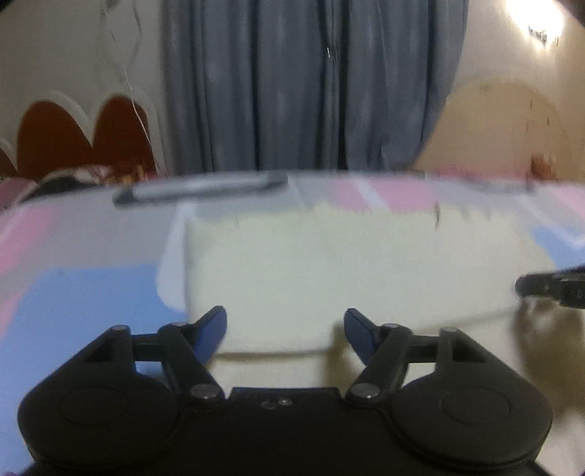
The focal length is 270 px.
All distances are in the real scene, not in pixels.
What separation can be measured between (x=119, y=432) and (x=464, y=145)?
162.9 cm

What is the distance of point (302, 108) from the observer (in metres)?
1.067

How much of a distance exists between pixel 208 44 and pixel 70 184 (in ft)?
2.416

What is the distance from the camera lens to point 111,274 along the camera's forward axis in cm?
21.3

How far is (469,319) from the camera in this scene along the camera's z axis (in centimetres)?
16.8

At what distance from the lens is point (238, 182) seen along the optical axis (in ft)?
1.193

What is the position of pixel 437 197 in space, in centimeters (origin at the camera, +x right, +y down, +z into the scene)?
(21.3, -7.1, 33.7)

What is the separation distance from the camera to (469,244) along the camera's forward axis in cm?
24.2

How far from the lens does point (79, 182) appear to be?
2.323 ft

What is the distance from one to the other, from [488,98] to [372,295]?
1.596 m

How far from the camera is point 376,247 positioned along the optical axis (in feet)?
0.791

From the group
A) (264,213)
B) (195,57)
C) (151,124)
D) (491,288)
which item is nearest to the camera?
(491,288)

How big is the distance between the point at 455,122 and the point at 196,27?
129.4 cm

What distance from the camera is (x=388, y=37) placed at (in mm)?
836

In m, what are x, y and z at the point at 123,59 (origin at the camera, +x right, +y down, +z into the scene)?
(-0.753, -0.875, 0.874)

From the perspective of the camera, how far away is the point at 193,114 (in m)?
1.011

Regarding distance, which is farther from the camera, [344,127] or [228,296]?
[344,127]

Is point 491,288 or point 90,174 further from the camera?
point 90,174

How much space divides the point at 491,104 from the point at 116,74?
1.947 metres

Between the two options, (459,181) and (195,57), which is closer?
(459,181)

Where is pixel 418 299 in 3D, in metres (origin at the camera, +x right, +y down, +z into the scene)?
(0.102, 0.039, 0.189)

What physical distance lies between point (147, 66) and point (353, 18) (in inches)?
36.38

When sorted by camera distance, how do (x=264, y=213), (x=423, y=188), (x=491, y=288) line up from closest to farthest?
(x=491, y=288) → (x=264, y=213) → (x=423, y=188)
